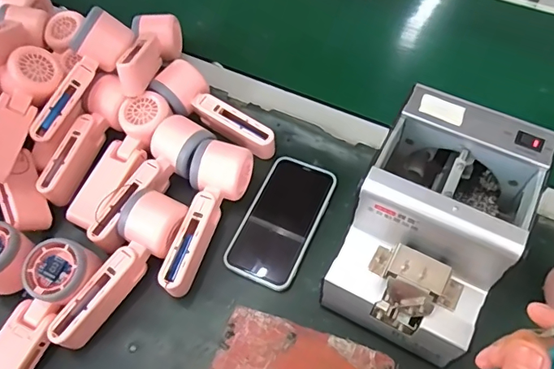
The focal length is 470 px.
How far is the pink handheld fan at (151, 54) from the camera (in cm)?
57.8
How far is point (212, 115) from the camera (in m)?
0.528
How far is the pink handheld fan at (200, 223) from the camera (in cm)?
48.8
